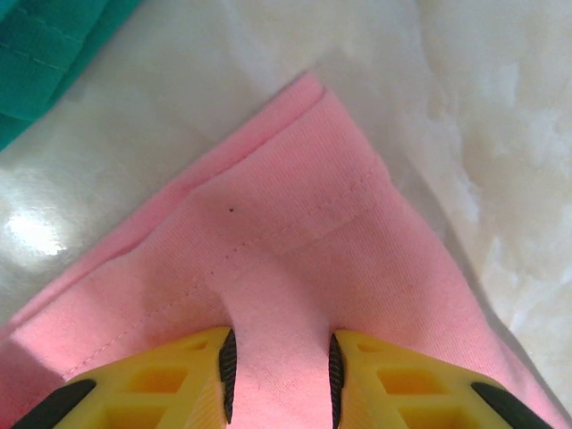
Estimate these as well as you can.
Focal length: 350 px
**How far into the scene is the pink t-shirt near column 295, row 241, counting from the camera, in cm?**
Approx. 9.2 cm.

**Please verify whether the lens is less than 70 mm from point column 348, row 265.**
No.

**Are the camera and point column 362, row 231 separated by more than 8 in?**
No.

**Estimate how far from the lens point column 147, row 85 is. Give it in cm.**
Approx. 8.0 cm.

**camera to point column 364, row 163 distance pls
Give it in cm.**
Approx. 9.0 cm.

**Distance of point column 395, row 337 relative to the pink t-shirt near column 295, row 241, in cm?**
Approx. 4.5 cm.

